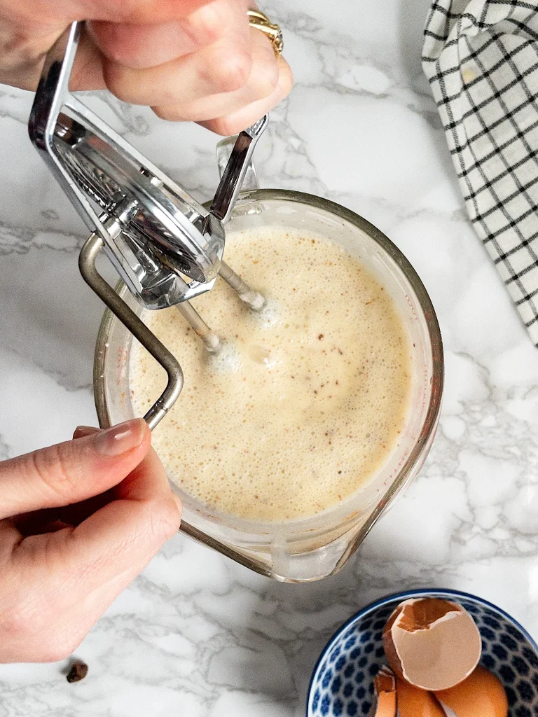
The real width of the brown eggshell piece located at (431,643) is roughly 4.2 cm.
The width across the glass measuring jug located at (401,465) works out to 15.5 cm.
